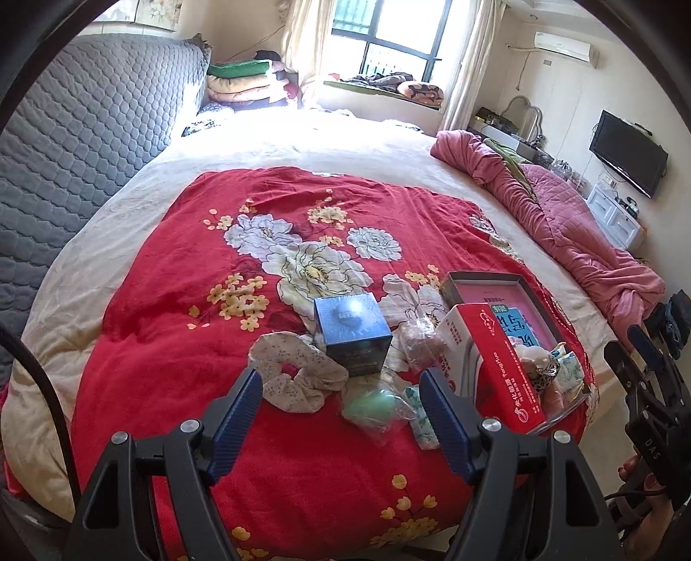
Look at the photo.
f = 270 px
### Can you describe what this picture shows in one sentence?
A bright bedroom seen from above a large bed, where a red floral cloth holds a blue box, a fabric ring, small plastic-wrapped items and an open box of things, with dark gripper fingers in the foreground.

### Which one is closer to the lens, point x=242, y=211 or the red flowered cloth at x=182, y=302, in this image?
red flowered cloth at x=182, y=302

### The floral scrunchie at x=298, y=376 — depth? I need it in centimeters.
27.9

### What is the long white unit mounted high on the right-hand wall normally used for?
Cooling or heating the room

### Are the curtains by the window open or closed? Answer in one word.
Open

